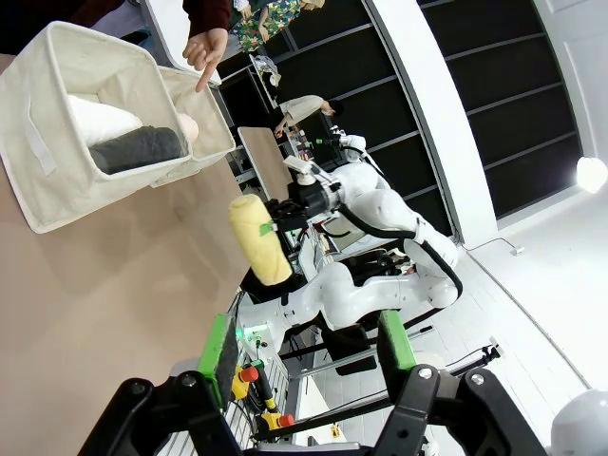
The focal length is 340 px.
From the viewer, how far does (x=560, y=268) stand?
9.899 feet

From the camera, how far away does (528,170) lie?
400.0 cm

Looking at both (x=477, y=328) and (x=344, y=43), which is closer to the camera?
(x=477, y=328)

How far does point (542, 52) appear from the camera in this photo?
339.3cm

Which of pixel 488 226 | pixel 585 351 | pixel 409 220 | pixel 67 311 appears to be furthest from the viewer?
pixel 488 226

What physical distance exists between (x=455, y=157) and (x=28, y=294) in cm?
438.6

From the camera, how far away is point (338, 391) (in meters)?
2.904

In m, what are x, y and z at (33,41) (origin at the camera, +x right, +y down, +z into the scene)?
(-0.307, -0.218, 0.258)

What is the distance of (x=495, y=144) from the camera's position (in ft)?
12.858

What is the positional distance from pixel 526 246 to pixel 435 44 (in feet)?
8.923

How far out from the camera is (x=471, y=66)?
3588 mm

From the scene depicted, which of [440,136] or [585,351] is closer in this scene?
[585,351]

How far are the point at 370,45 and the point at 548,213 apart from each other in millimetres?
3338

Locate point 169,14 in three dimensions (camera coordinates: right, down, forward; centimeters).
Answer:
(-52.9, -86.4, 110.1)

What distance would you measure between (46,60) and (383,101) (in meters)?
4.160

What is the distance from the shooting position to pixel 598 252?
283.3cm

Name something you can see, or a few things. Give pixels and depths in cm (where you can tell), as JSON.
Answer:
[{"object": "dark grey towel", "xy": [138, 149], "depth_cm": 44.6}, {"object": "rounded pale pink towel", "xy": [189, 126]}, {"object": "yellow roll", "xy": [258, 238], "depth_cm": 71.3}, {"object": "white towel", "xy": [100, 121], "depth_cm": 41.5}]

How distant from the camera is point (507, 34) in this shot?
3381mm
